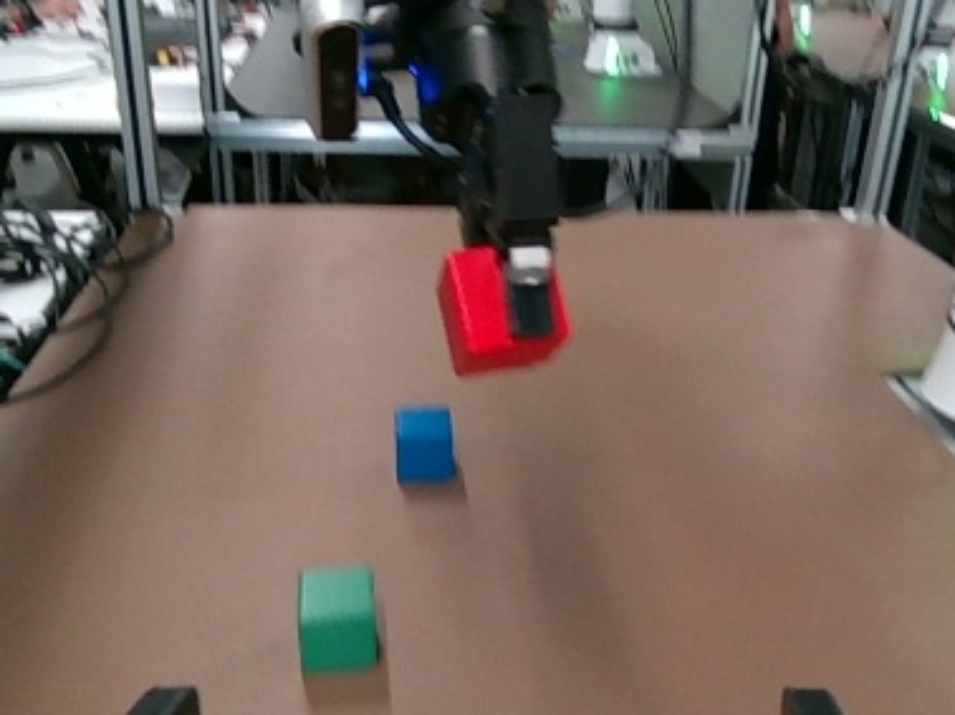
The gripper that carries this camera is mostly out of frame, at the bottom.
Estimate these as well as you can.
The red block lies ahead of the gripper tips, along the gripper axis, by 40 centimeters.
Lining up the fingers on the red block means moving them 4 centimeters left and 6 centimeters up.
